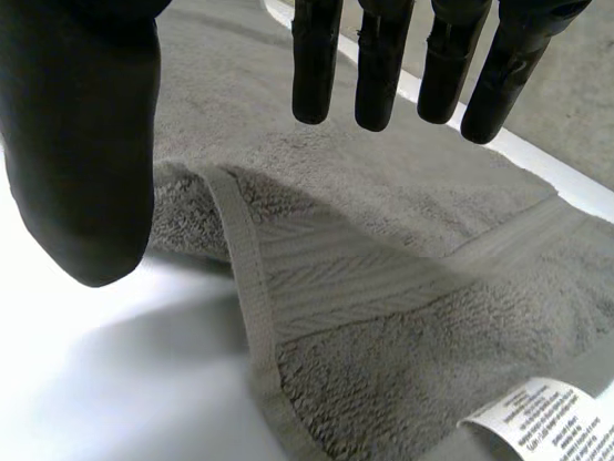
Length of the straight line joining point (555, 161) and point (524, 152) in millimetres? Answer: approx 55mm
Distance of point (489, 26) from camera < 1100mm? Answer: yes
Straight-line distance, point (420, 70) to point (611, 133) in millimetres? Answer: About 304mm.
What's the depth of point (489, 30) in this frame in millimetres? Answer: About 659mm from the camera.
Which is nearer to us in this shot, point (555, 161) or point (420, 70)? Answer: Point (555, 161) is closer to the camera.
